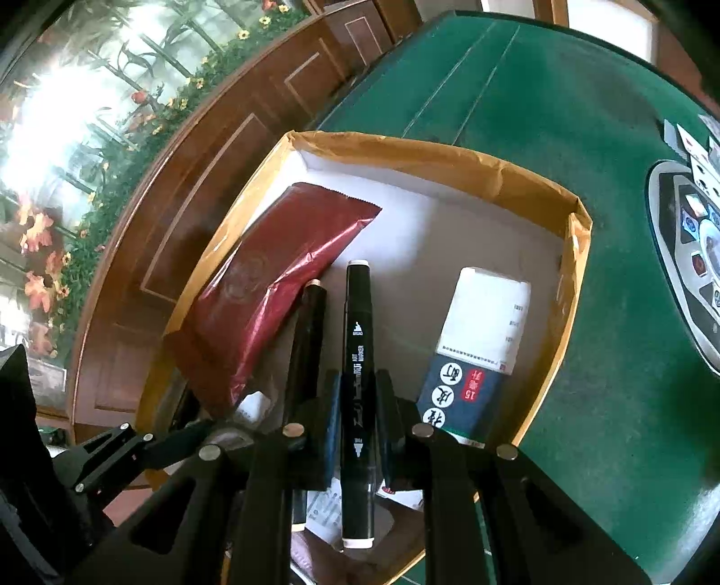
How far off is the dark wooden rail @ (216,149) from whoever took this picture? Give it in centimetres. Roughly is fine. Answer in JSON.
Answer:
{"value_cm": 69}
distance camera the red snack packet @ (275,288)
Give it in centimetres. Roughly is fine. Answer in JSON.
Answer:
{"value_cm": 16}
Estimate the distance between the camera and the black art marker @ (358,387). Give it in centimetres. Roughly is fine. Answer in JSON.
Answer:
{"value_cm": 12}
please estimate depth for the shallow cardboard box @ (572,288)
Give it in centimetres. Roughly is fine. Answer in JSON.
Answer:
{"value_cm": 9}
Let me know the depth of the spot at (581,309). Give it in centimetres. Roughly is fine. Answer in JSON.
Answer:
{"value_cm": 12}
